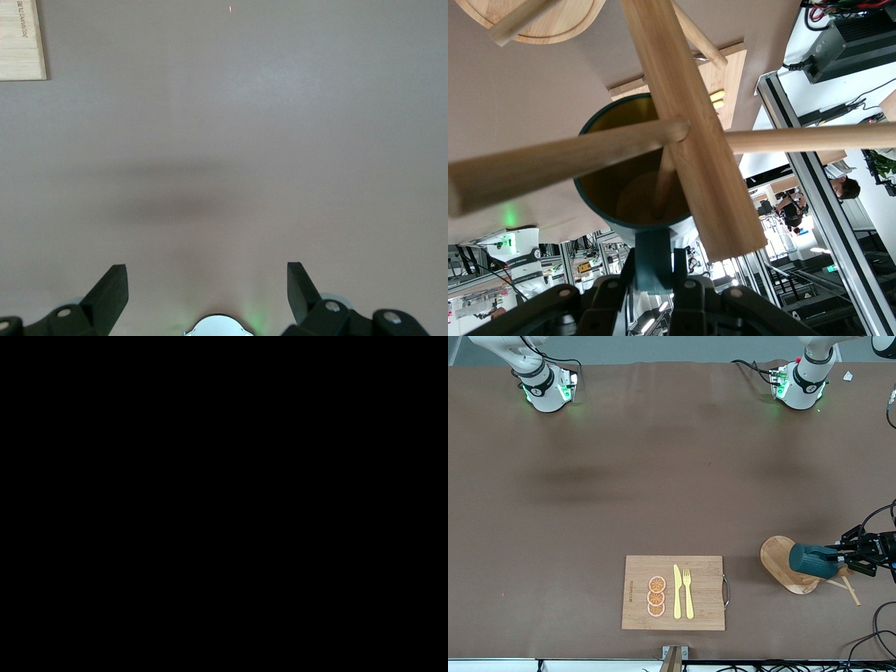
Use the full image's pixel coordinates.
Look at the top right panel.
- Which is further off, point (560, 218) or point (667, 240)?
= point (560, 218)
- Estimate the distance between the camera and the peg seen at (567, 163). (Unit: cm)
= 7.7
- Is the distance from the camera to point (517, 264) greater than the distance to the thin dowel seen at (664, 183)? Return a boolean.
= True
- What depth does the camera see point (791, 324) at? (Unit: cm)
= 9.2
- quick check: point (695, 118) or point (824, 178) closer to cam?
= point (695, 118)
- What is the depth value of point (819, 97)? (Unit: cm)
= 81.3
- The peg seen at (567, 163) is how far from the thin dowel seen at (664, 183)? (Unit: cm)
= 7.6
